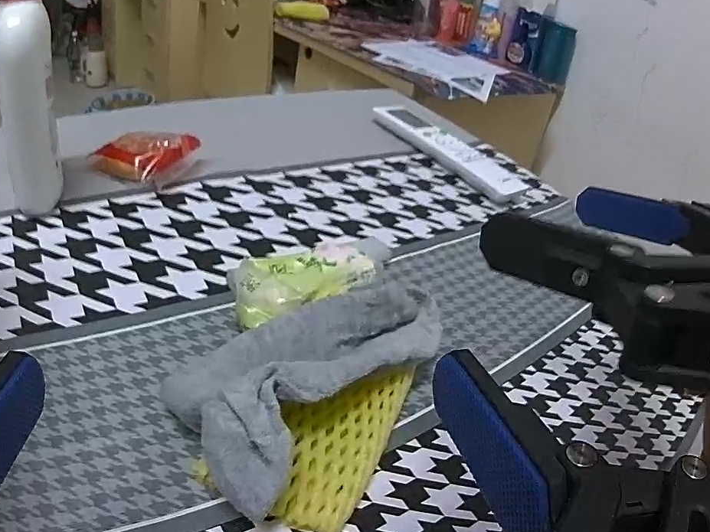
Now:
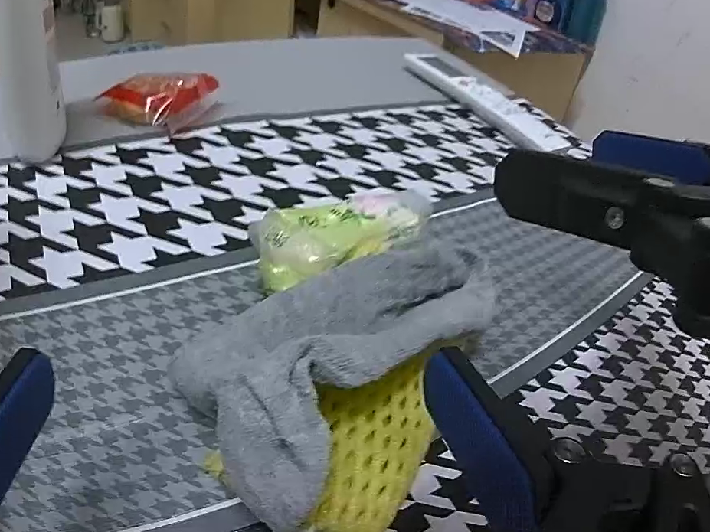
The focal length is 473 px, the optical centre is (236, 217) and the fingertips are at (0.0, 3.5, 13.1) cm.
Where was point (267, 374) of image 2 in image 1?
[240, 391]
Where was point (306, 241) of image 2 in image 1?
[275, 286]
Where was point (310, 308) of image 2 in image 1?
[278, 340]
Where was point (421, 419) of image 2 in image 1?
[374, 431]
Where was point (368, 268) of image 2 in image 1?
[327, 306]
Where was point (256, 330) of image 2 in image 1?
[233, 360]
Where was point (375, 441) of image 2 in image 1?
[334, 450]
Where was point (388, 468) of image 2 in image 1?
[345, 472]
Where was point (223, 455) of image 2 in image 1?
[207, 460]
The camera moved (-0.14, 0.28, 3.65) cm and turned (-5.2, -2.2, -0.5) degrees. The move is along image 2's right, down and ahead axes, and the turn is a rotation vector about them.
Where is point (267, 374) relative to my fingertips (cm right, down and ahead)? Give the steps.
Match in image 1: (240, 391)
Lens distortion: too large to triangulate
Depth ≈ 12.5 cm
Right of the camera ≈ 0.8 cm
Down from the camera ≈ 4.3 cm
Offset = (right, down, depth) - fingertips = (0.8, 4.3, 12.5) - (0.0, 3.5, 13.1) = (0.8, 0.8, -0.6) cm
Would closing now pinch that exact spot? yes
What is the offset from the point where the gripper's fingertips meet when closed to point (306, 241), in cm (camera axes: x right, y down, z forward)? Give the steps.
Match in image 1: (275, 286)
Lens distortion: too large to triangulate
Depth ≈ 18.8 cm
Right of the camera = (x - centre x) × depth / focal length = (306 - 236) × 18.8 / 473 = 2.8 cm
Down from the camera = (y - centre y) × depth / focal length = (241 - 217) × 18.8 / 473 = 1.0 cm
Offset = (right, down, depth) - fingertips = (2.8, 1.0, 18.8) - (0.0, 3.5, 13.1) = (2.8, -2.5, 5.7) cm
Would closing now pinch that exact spot? no
